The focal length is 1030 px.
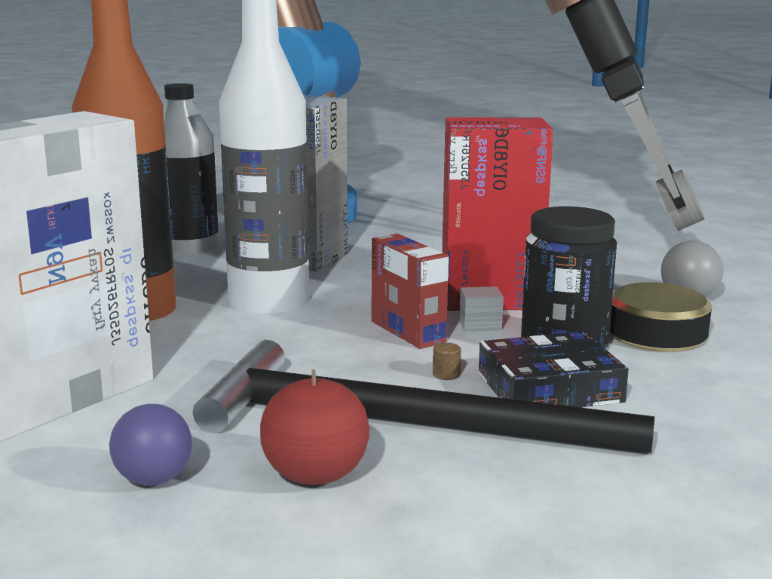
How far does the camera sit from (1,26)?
11.802 feet

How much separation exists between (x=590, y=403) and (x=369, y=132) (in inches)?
42.97

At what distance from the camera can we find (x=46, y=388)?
0.719 meters

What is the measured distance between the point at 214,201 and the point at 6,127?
423 mm

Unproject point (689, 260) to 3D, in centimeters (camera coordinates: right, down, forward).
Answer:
(27.8, -2.7, 94.4)

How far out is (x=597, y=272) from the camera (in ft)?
2.661

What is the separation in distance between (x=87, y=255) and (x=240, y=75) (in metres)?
0.240

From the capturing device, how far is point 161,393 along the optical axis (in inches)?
30.43

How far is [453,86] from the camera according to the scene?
2298 millimetres

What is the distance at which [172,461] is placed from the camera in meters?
0.626

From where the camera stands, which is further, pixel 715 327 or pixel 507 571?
pixel 715 327

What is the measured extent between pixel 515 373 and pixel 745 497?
0.180 metres

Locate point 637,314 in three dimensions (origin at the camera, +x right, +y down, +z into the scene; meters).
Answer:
(0.207, 0.021, 0.850)

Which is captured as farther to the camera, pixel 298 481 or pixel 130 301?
pixel 130 301

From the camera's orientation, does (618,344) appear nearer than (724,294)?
Yes

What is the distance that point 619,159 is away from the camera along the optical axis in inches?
61.99

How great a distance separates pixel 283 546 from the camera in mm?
583
